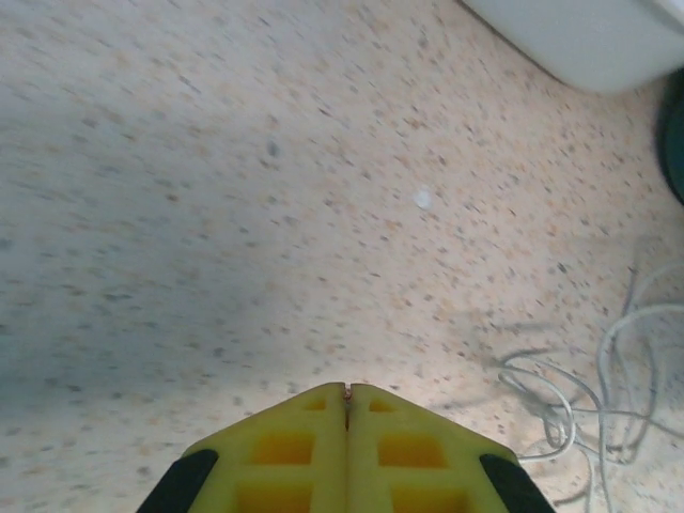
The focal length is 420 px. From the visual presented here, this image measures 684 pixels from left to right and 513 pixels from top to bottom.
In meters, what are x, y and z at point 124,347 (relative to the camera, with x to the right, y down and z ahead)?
(-0.073, 0.031, 0.139)

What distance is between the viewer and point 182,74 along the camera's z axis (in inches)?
6.10

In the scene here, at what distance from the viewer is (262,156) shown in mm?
158

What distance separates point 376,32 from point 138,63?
0.317 ft

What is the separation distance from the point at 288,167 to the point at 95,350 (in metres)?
0.092

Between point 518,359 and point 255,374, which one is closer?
point 255,374

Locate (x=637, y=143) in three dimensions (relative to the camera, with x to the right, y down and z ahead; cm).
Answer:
(14.8, -5.6, 20.5)

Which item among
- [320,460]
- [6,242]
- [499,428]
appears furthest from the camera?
[499,428]

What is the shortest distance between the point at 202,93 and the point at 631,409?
0.226 metres

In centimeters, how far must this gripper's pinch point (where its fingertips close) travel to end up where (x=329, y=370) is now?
6.2

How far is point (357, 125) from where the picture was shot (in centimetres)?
17.0

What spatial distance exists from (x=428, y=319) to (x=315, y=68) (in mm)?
111

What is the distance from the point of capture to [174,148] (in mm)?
151

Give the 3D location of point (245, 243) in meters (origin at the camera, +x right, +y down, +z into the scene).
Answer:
(-0.035, -0.005, 0.153)

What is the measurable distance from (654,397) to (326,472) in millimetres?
198

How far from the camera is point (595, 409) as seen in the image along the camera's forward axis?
0.180 m

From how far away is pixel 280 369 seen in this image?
0.150 m

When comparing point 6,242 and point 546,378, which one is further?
point 546,378

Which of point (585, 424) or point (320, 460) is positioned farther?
point (585, 424)

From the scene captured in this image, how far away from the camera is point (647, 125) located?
209 mm

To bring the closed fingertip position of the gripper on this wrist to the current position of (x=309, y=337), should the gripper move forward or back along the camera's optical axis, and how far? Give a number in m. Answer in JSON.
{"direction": "forward", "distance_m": 0.061}

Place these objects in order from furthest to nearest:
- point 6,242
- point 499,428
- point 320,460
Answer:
point 499,428 > point 6,242 > point 320,460

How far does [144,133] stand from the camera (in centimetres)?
14.9

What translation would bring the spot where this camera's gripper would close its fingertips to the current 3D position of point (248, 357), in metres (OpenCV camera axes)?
(-0.035, 0.002, 0.055)

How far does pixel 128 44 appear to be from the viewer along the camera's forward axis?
0.152 m

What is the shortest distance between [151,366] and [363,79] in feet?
0.450

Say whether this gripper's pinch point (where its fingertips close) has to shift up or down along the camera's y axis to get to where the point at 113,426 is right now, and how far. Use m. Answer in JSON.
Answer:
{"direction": "down", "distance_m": 0.022}
